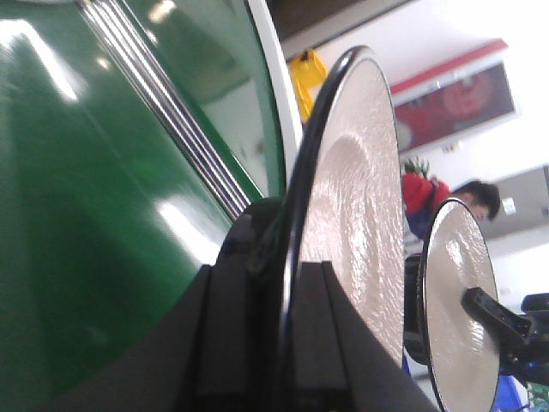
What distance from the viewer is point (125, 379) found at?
0.223ft

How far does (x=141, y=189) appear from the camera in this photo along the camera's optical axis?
17.73 inches

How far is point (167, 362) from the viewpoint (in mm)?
72

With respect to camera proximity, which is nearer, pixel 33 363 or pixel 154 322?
pixel 33 363

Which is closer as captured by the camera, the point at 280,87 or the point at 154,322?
the point at 154,322

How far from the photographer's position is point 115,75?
1.647ft

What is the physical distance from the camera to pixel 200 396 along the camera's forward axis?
70 mm

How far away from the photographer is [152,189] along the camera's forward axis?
462 mm

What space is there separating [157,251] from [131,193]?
0.215 feet

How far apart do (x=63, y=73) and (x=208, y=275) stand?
397 mm

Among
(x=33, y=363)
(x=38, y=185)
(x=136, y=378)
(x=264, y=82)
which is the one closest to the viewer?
(x=136, y=378)

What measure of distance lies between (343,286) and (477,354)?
1.000 feet

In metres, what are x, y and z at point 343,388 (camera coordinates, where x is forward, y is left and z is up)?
(0.069, -0.013, -0.033)

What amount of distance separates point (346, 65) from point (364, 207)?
0.100 meters

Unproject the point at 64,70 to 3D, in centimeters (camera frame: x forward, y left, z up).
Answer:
(42.7, 20.2, 11.7)

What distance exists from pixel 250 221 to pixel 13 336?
0.234m

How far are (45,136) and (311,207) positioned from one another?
29.4 cm

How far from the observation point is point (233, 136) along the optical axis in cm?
74.3

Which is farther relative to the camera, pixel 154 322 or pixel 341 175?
pixel 154 322

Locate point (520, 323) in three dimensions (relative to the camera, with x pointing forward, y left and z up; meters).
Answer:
(0.427, -0.255, -0.136)

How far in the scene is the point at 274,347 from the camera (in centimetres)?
8.1

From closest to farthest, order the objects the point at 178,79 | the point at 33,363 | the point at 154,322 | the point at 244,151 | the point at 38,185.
the point at 33,363 < the point at 38,185 < the point at 154,322 < the point at 178,79 < the point at 244,151

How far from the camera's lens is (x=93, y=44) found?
491 mm
